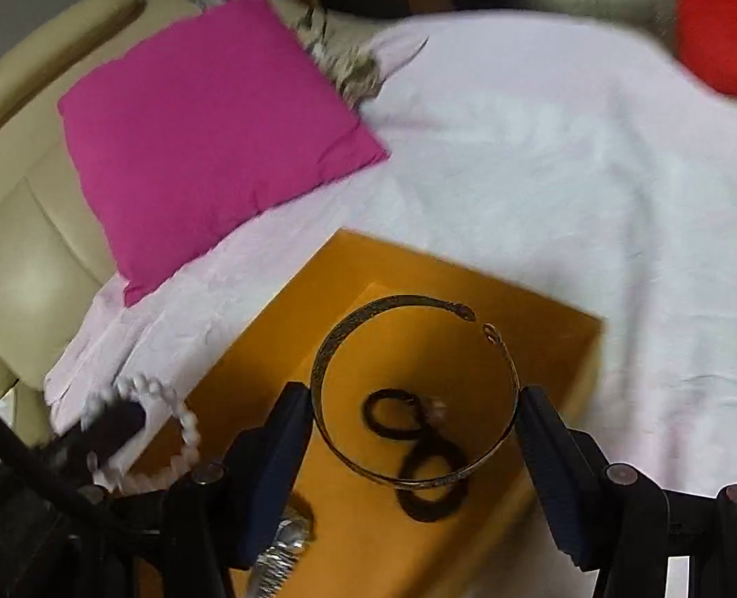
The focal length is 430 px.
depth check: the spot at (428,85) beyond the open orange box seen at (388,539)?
Yes.
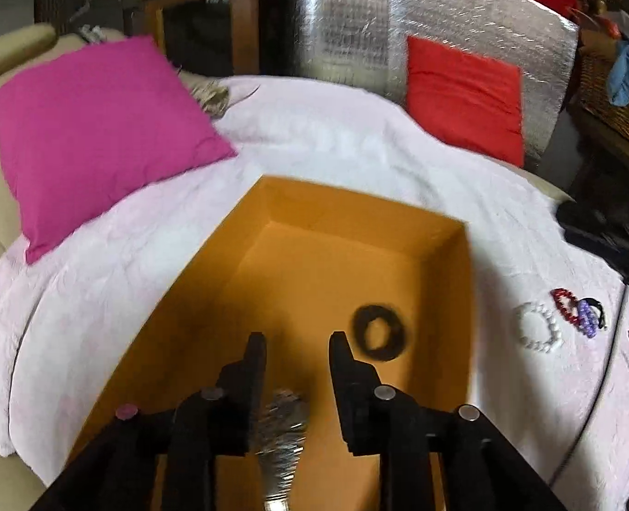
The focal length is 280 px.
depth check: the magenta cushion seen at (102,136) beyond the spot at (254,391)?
Yes.
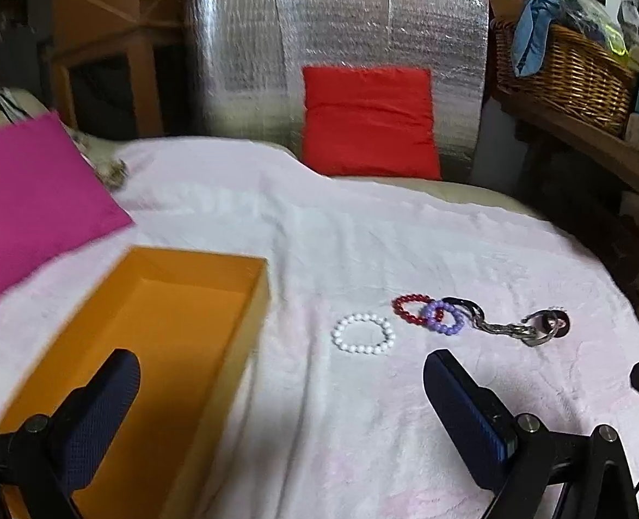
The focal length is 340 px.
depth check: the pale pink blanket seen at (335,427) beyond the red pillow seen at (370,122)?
No.
